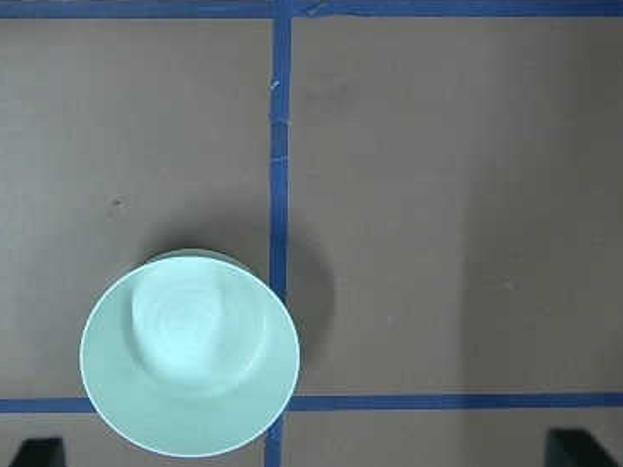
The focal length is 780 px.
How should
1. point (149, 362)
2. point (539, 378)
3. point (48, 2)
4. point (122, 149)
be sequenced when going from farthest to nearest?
1. point (539, 378)
2. point (149, 362)
3. point (122, 149)
4. point (48, 2)

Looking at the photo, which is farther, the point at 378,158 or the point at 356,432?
the point at 356,432

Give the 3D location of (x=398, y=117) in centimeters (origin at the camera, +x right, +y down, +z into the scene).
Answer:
(4.9, -6.6, 44.4)

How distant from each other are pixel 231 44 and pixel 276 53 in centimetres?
2.6

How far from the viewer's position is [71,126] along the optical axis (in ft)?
1.400

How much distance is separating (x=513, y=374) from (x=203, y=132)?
24.3 centimetres

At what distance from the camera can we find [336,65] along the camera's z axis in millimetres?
430

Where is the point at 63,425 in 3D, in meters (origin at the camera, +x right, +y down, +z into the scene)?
(-0.154, 0.119, 0.487)

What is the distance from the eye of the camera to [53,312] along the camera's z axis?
1.516ft

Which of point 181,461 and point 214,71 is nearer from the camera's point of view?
point 214,71

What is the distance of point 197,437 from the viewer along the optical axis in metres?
0.460

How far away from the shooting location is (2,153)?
428 mm

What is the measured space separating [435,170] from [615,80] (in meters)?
0.111

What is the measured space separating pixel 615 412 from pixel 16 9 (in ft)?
1.428

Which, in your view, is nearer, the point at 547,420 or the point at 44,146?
the point at 44,146

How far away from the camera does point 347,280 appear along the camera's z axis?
473mm

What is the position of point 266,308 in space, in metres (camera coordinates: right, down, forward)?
(-0.026, 0.043, 0.460)

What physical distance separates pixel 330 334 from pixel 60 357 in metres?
0.165

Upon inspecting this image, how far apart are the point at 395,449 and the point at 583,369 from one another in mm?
126

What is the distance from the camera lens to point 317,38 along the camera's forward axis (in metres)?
0.425

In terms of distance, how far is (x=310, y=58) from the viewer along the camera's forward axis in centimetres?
42.8

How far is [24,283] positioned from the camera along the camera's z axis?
1.492ft

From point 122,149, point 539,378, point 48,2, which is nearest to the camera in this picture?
point 48,2
